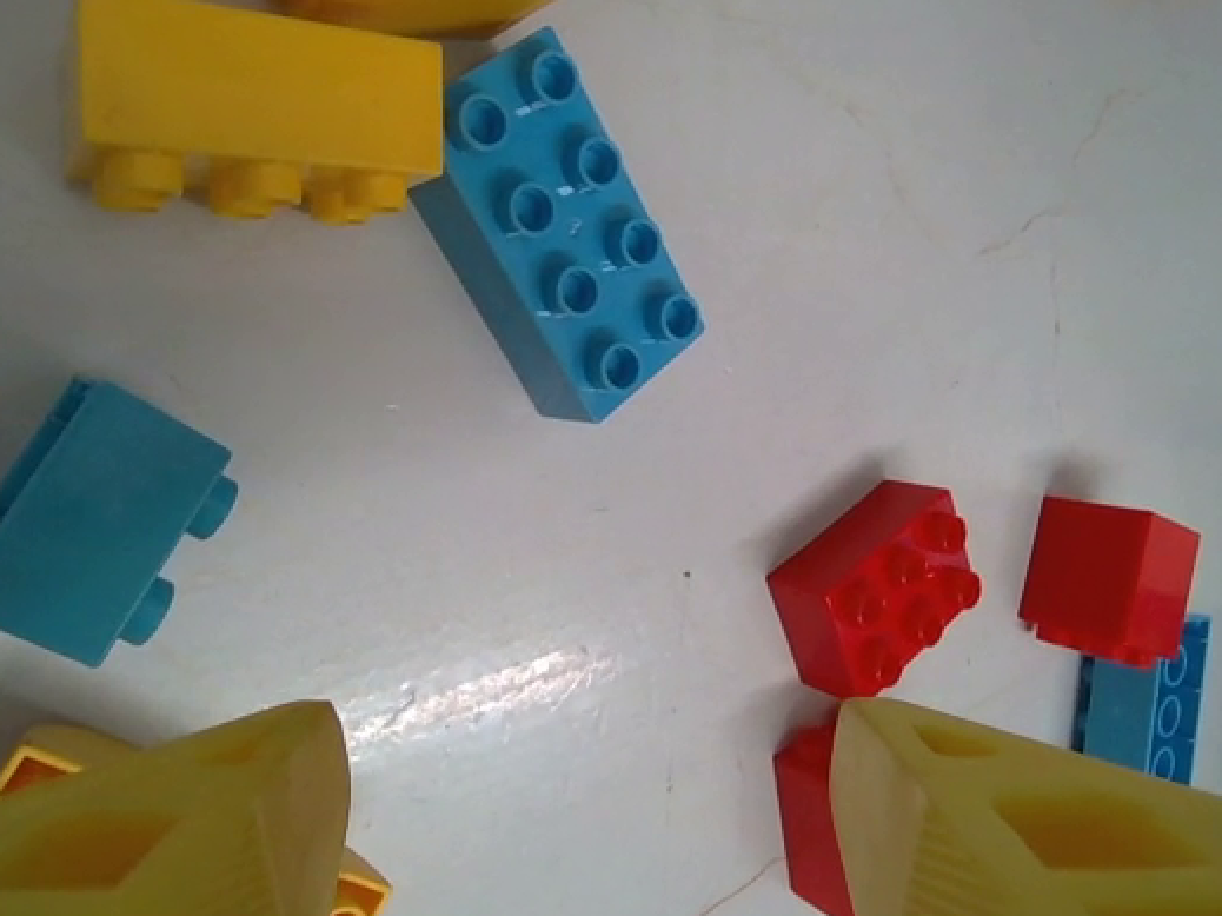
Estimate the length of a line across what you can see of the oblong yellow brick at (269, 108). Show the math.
Physical span ≈ 4.8 cm
Edge pixels: (68, 93), (442, 121)
Span in pixels = √((442 − 68)² + (121 − 93)²) = 375 px
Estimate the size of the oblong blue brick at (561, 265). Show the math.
Physical span ≈ 6.1 cm
Edge pixels: (464, 76), (629, 397)
Span in pixels = √((629 − 464)² + (397 − 76)²) = 361 px
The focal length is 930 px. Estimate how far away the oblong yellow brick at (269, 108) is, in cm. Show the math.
Distance = focal length × physical span ÷ span in pixels = 930 × 4.8 ÷ 375 = 11.9 cm
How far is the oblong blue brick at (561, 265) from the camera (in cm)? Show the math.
Distance = focal length × physical span ÷ span in pixels = 930 × 6.1 ÷ 361 = 15.7 cm
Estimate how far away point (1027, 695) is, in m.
0.283
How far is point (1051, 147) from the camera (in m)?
0.273
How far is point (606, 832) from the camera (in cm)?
19.8
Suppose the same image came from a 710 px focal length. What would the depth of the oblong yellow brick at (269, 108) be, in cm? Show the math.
Distance = focal length × physical span ÷ span in pixels = 710 × 4.8 ÷ 375 = 9.1 cm
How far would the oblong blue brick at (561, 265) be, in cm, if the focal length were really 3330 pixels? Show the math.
Distance = focal length × physical span ÷ span in pixels = 3330 × 6.1 ÷ 361 = 56.3 cm
